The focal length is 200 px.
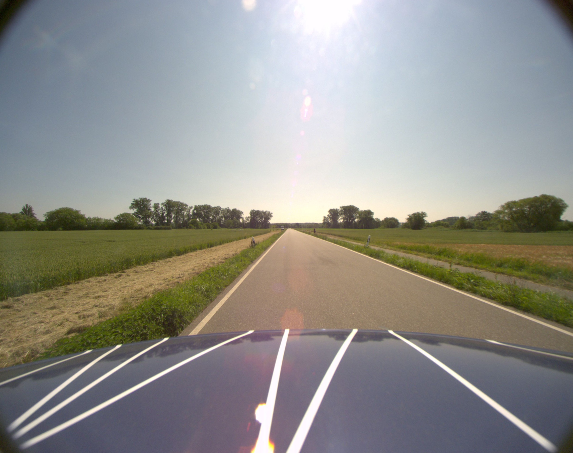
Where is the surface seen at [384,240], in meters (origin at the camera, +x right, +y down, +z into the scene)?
(11.38, 1.37, 23.73)

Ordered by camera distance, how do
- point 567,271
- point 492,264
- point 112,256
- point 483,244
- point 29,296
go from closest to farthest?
point 29,296 < point 567,271 < point 492,264 < point 112,256 < point 483,244

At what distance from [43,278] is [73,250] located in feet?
43.3

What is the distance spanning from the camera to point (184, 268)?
10.5 metres

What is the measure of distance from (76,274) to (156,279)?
120 inches

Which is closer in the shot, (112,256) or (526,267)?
(526,267)

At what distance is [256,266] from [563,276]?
35.6ft

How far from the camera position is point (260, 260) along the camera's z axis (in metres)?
10.3

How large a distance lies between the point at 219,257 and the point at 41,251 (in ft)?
47.2

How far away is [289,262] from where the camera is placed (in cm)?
950

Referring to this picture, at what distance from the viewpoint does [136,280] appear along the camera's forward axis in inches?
333

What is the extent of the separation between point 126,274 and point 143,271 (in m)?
0.71

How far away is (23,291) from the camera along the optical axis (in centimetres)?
632

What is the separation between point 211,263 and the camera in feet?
38.0

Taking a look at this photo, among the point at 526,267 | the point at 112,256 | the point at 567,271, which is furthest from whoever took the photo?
the point at 112,256

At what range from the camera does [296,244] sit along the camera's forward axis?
19.0 metres

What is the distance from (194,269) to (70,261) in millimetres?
6719

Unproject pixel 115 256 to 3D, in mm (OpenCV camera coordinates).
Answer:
(-9740, 1572, 11388)

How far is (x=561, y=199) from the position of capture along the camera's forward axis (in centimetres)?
7608

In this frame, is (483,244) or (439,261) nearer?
(439,261)

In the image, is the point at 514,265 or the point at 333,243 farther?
the point at 333,243

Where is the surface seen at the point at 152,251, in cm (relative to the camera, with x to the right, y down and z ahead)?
(-925, 155, 1381)

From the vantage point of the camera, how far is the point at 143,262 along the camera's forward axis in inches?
447
